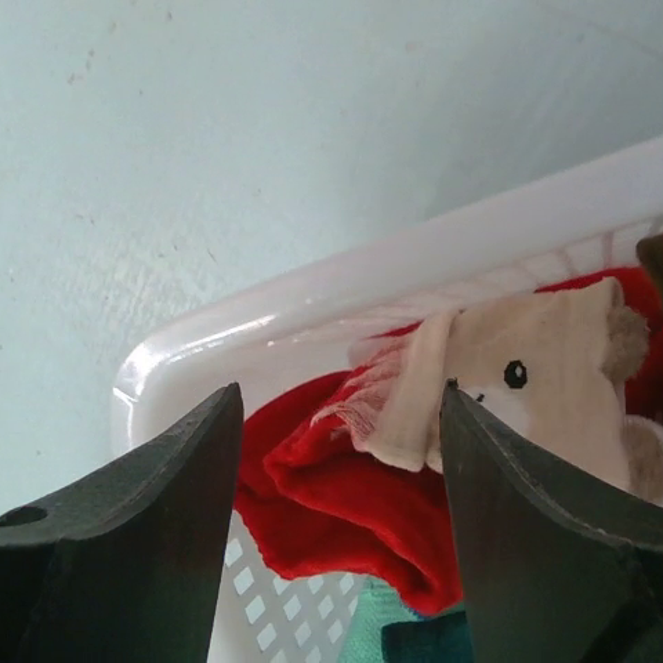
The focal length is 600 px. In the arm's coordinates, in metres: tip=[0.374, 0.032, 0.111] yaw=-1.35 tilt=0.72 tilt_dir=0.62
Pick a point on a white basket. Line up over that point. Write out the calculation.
White basket: pixel (562, 227)
Where the gripper would land: (357, 381)
Gap right in the picture ≈ 0.049 m
Gap up in the picture ≈ 0.044 m
Picture right, in the arm's axes = (cos(yaw), sin(yaw)) = (cos(-1.35), sin(-1.35)) = (0.219, -0.976)
Picture up, in the arm's axes = (-sin(yaw), cos(yaw)) = (0.976, 0.219)
Move = gap right × picture right + gap up × picture up = 0.049 × (0.219, -0.976) + 0.044 × (0.976, 0.219) = (0.054, -0.038) m
Target = tip + move = (0.374, 0.032) + (0.054, -0.038) = (0.428, -0.006) m
Distance to move = √(0.054² + (-0.038)²) = 0.066 m
Lined up to begin with (within 0.02 m)? 0.066 ≥ 0.02, so no
